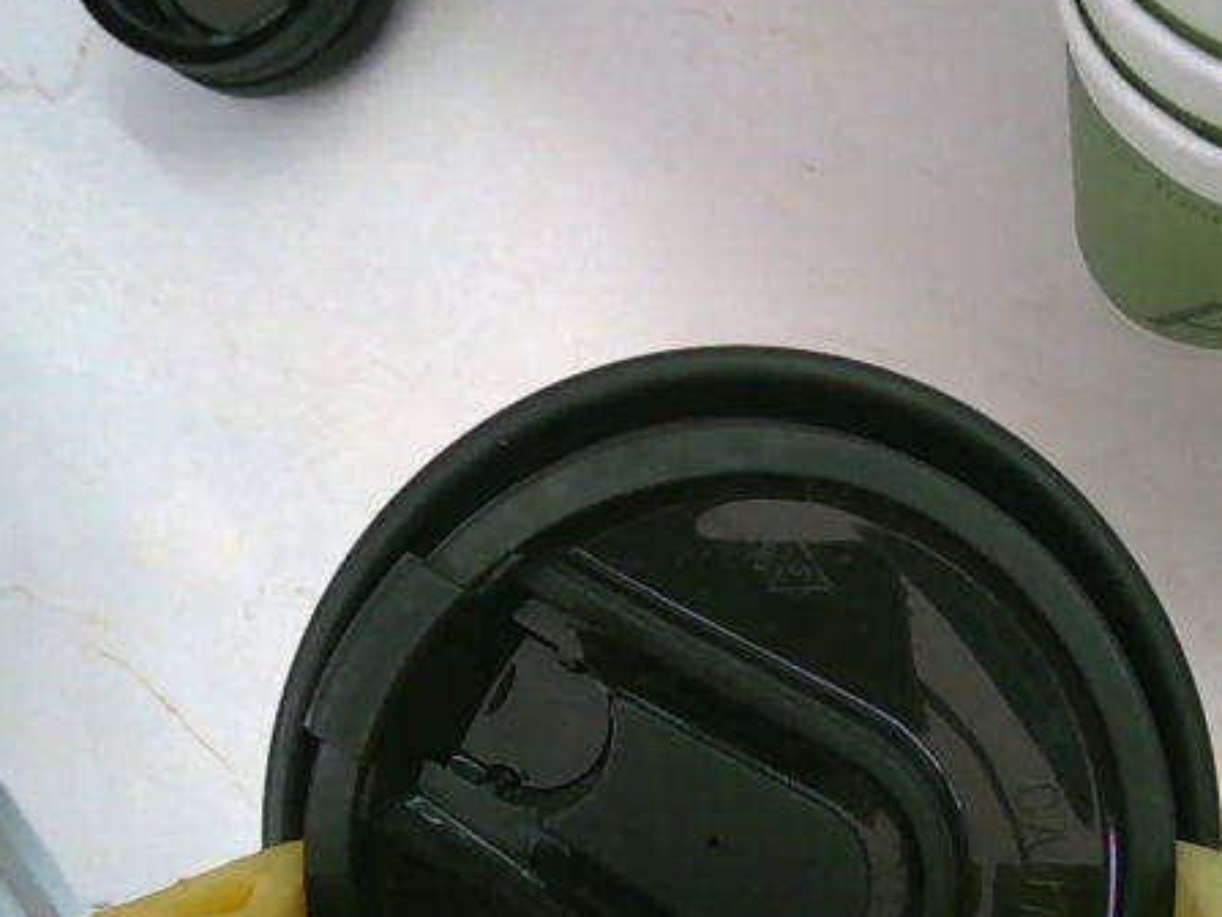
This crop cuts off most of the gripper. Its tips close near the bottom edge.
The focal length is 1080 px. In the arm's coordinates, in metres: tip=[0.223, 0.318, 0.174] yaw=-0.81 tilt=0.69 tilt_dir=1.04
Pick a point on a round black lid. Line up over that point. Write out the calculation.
Round black lid: at (737, 831)
Spot straight below the gripper: (746, 912)
Error right in the image ≈ 0.001 m
Error up in the image ≈ 0.009 m
Image right, in the arm's axes = (cos(yaw), sin(yaw)) = (cos(-0.81), sin(-0.81)) = (0.689, -0.724)
Image up, in the arm's axes = (-sin(yaw), cos(yaw)) = (0.724, 0.689)
Move = error right × image right + error up × image up = 0.001 × (0.689, -0.724) + 0.009 × (0.724, 0.689) = (0.007, 0.005) m
Target = tip + move = (0.223, 0.318) + (0.007, 0.005) = (0.230, 0.323) m
Distance to move = √(0.007² + 0.005²) = 0.009 m
Already lined up (within 0.02 m)? 0.009 < 0.02, so yes
